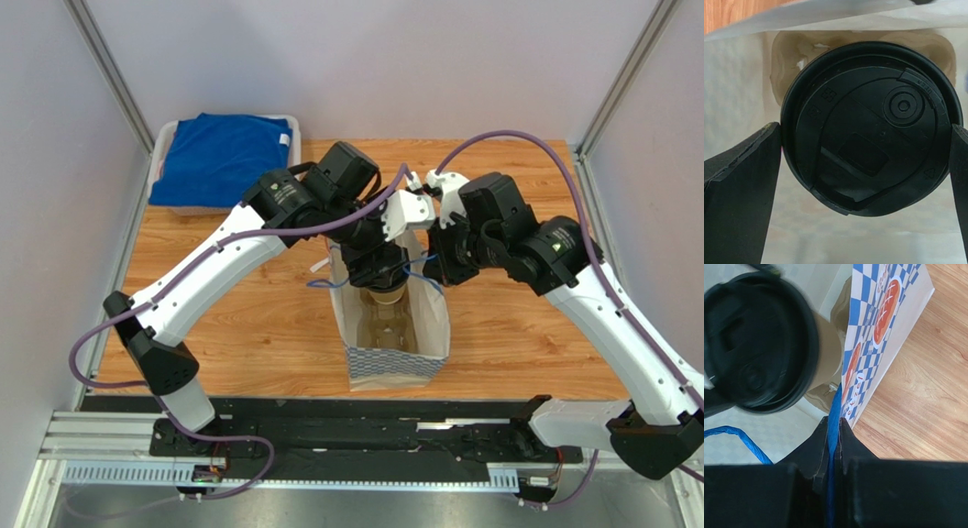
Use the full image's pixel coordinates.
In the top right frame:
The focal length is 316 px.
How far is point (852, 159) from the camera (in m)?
0.139
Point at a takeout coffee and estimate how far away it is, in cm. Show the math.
Pixel: (872, 124)
Edges: (790, 168), (952, 87)
Apparent size = √((952 - 790)² + (168 - 87)²) = 181 px
Actual size ≈ 8.1 cm
Distance = focal length × actual size / apparent size = 316 × 8.1 / 181 = 14.1 cm
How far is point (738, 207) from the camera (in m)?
0.093
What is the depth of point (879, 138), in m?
0.138
